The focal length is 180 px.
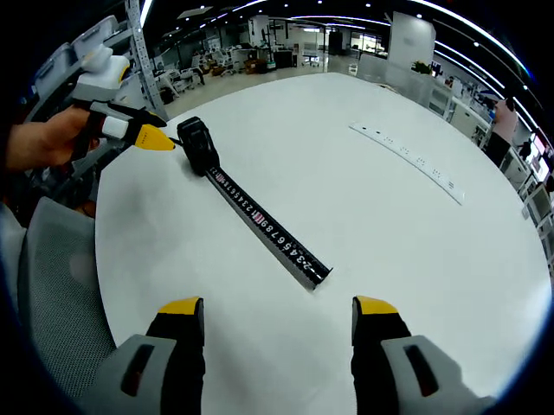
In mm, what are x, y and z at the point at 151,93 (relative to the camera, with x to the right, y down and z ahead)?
(-657, -610, 608)

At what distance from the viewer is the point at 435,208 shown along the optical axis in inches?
8.85

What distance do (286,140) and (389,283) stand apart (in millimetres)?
288

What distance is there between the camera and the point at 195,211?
0.781 feet

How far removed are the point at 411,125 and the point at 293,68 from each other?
16.662 feet

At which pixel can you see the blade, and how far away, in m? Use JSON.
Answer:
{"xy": [264, 225], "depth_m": 0.208}

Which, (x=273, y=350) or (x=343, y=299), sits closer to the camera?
(x=273, y=350)

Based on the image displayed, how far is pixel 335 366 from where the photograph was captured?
0.13 meters

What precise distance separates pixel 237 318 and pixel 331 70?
5610 millimetres

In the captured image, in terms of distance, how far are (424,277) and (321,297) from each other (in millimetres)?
140

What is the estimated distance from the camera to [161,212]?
0.790 feet

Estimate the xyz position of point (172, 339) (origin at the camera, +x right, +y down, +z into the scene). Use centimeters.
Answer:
(-4.3, 5.0, 5.1)

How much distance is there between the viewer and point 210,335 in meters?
0.15

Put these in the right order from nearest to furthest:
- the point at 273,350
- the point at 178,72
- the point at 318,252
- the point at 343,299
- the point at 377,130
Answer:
1. the point at 273,350
2. the point at 343,299
3. the point at 318,252
4. the point at 377,130
5. the point at 178,72

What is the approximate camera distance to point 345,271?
0.602ft

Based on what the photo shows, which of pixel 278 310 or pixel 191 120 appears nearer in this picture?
pixel 278 310

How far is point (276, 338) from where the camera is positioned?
0.15m

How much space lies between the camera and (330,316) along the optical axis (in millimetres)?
158
